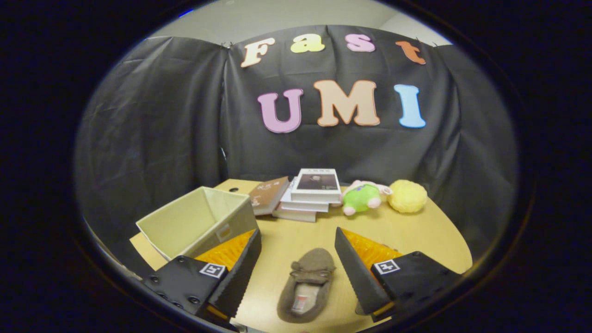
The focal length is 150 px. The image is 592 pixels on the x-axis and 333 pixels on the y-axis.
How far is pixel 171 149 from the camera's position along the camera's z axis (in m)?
0.628

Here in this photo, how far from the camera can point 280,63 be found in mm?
737

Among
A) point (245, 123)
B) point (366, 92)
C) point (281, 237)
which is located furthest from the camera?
point (245, 123)

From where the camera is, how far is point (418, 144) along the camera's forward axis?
0.669 meters

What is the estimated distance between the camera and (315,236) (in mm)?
401

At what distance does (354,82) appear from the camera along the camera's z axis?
681 millimetres

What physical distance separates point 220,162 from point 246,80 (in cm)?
70.7

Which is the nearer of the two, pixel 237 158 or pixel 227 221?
pixel 227 221

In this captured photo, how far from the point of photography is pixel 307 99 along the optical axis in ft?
2.590

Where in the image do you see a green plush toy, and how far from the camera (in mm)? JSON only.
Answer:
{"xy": [363, 197], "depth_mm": 475}

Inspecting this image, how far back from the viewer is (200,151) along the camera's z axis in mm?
841

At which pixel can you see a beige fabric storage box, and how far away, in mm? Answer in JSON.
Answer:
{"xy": [199, 221], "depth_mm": 378}

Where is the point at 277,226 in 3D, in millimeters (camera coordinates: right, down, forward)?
(-70, 197, 451)

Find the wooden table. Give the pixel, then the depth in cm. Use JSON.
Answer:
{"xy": [416, 233], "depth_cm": 33.0}

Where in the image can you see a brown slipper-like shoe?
[305,285]

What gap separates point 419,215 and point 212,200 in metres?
0.713

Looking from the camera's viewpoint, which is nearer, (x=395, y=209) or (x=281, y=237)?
(x=281, y=237)

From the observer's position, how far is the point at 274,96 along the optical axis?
2.727ft

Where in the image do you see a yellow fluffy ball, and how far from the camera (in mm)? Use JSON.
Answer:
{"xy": [406, 195], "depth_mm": 453}

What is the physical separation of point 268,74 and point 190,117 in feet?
1.948

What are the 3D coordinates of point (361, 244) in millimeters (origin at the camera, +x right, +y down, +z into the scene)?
(50, 66, 101)

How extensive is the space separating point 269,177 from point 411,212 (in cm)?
86.3
